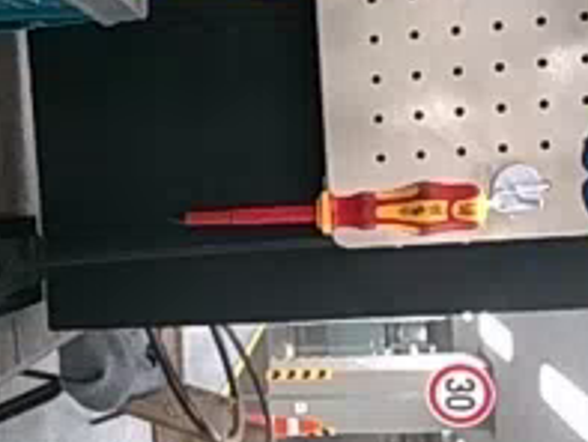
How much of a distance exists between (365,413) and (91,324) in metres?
5.669

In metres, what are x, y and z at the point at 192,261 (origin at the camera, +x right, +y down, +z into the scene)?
(-0.090, 0.035, 0.560)

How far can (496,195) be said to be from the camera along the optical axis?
0.493 metres

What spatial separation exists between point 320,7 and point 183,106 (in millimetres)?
143

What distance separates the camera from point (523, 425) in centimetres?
534.7

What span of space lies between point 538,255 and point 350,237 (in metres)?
0.148

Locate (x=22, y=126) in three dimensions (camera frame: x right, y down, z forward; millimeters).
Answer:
(-244, -85, 561)

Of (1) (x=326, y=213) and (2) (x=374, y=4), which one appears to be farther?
(2) (x=374, y=4)

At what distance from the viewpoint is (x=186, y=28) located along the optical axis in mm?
554

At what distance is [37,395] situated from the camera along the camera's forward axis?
1.647 meters

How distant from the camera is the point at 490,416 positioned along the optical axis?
5.981m

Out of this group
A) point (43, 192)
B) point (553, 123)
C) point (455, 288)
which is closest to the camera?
point (553, 123)

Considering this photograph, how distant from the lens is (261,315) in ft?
1.809

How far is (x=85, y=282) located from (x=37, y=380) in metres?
1.514

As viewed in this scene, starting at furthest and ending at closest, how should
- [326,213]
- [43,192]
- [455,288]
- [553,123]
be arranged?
[43,192] → [455,288] → [553,123] → [326,213]

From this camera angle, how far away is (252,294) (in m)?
0.552

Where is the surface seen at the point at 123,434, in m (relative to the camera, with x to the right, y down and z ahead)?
(-0.804, 1.008, 2.954)

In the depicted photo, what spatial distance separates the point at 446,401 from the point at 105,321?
5556 millimetres

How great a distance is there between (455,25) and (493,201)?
131 millimetres

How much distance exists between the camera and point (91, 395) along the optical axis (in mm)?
1329

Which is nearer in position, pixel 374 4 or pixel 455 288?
pixel 374 4

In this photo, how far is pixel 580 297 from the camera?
52.2 centimetres

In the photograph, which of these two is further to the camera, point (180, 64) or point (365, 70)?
point (180, 64)
